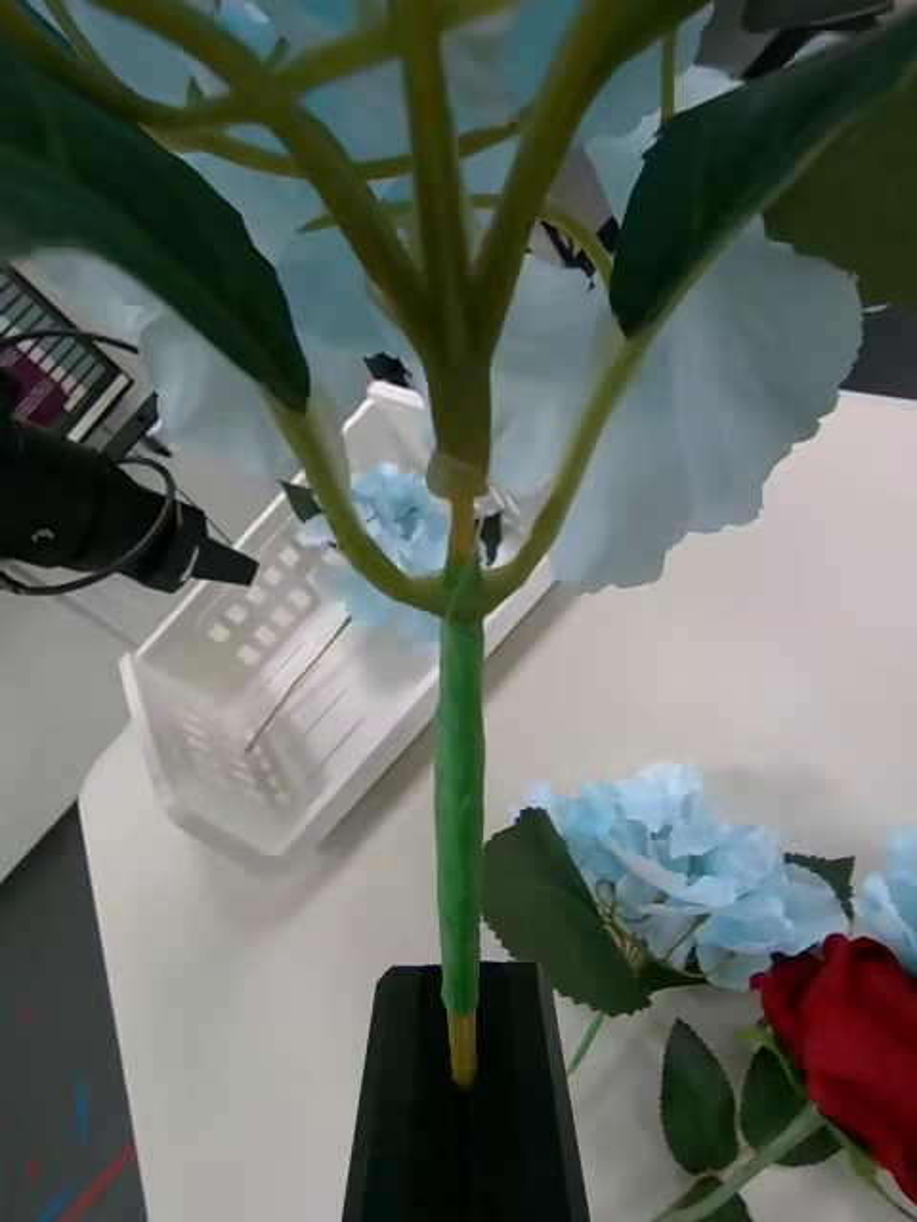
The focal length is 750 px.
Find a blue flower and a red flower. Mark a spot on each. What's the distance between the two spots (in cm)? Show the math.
Blue flower: at (660, 860), depth ≈ 33.4 cm
Red flower: at (851, 1028), depth ≈ 26.3 cm
Difference in the image plane ≈ 6.1 cm
Depth difference = 33.4 - 26.3 = 7.1 cm
Straight-line distance = sqrt(difference in the image plane^2 + depth difference^2) = sqrt(6.1^2 + 7.1^2) = 9.4 cm
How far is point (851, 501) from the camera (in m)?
0.472
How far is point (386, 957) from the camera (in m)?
0.478
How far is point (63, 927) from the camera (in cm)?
201.2
